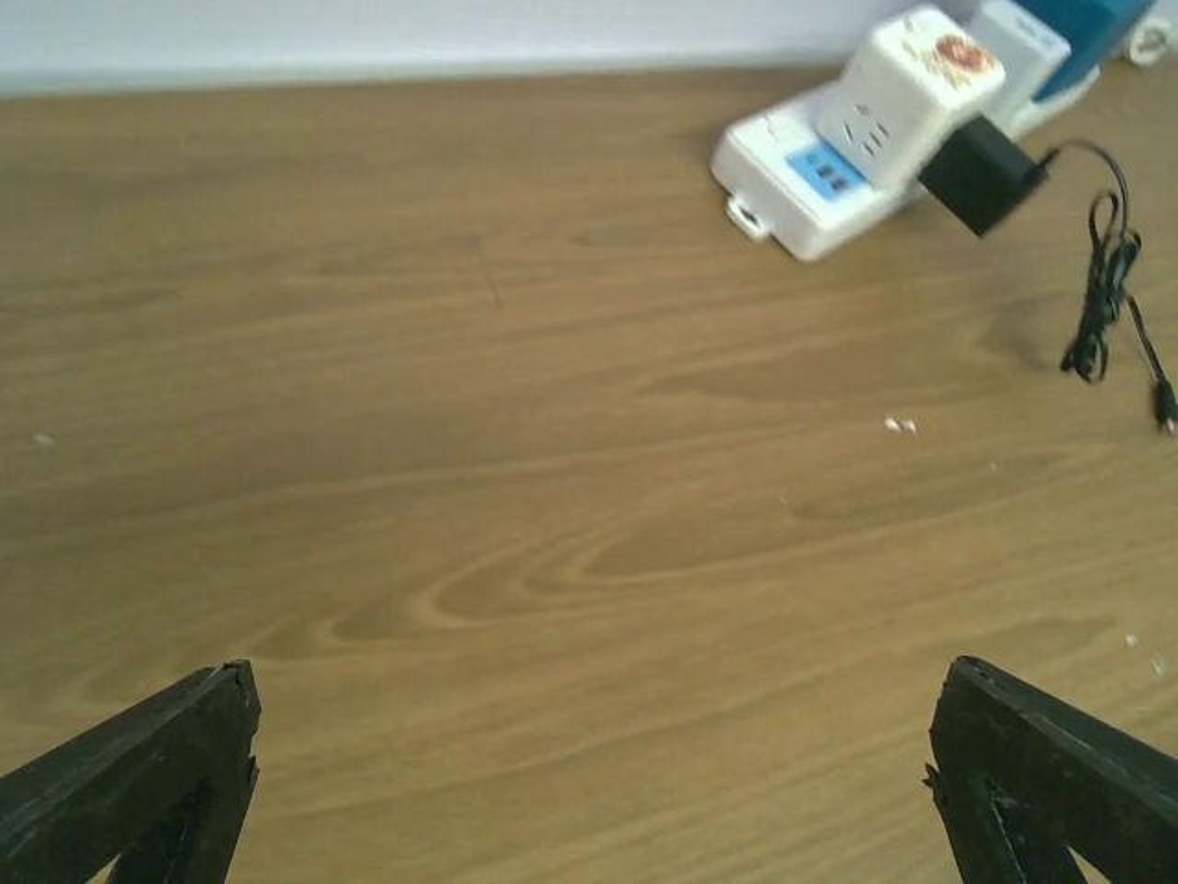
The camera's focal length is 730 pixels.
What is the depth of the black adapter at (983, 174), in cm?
35.7
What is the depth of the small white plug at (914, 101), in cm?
35.0
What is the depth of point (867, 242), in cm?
40.2
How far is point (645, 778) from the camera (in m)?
0.25
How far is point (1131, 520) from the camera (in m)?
0.35
